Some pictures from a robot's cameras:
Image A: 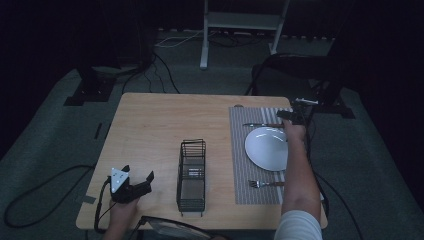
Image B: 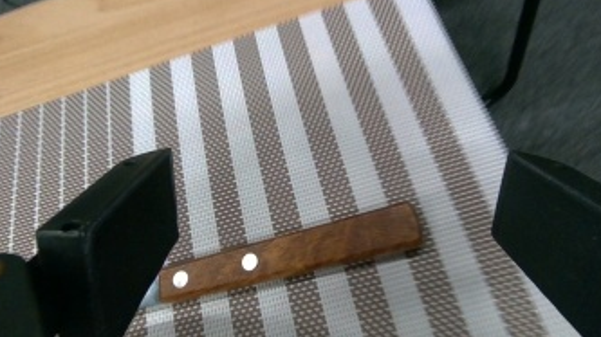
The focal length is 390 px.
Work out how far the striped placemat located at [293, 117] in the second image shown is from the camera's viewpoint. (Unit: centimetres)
17.2 cm
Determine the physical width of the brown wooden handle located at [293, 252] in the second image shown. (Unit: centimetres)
1.5 cm
